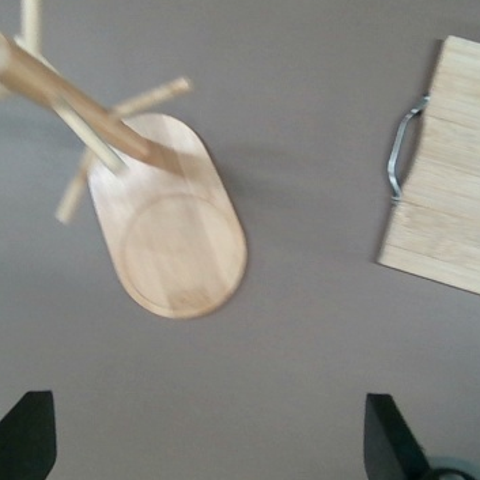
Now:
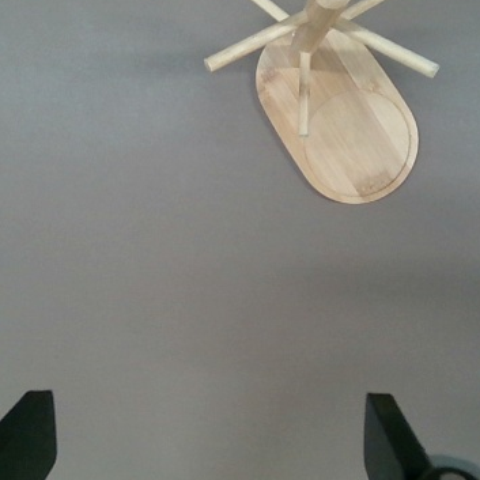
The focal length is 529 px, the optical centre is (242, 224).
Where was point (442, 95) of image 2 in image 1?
[285, 223]
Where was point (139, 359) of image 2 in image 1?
out of view
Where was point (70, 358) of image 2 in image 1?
out of view
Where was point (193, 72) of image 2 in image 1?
[36, 141]
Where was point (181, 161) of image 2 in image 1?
[1, 226]
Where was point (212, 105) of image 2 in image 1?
[46, 178]
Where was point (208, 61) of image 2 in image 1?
out of view
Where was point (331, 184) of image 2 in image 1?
[142, 288]
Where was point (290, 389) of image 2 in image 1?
out of view
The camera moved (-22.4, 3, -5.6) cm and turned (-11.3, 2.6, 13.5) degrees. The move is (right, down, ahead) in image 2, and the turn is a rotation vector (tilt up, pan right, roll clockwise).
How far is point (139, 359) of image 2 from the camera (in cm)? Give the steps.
Match in image 1: out of view, so can't triangulate
Depth ≈ 65.7 cm
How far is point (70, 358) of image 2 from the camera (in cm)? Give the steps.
Match in image 1: out of view, so can't triangulate
Depth ≈ 66.0 cm
